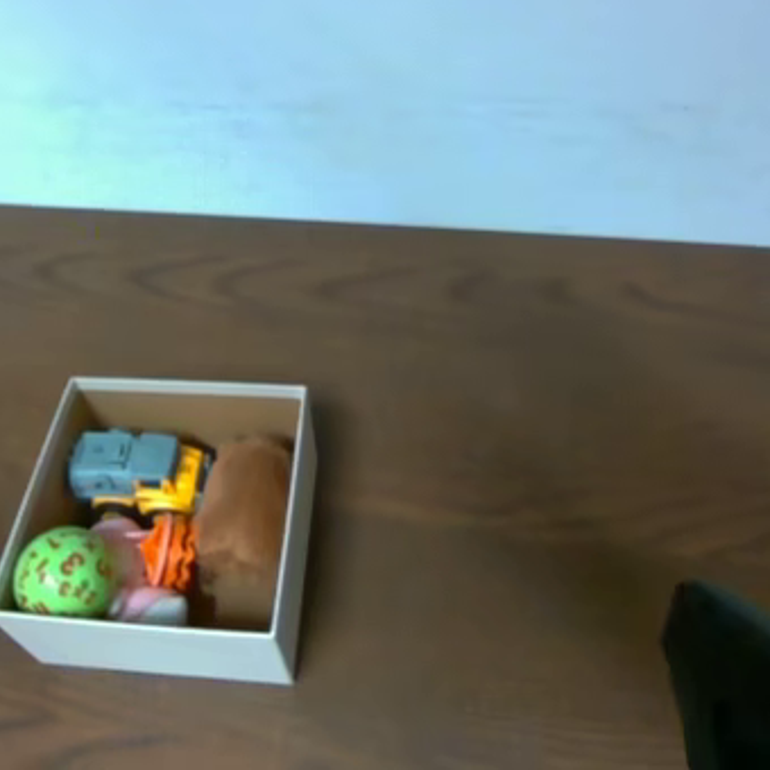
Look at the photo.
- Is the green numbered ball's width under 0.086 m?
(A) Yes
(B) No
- A
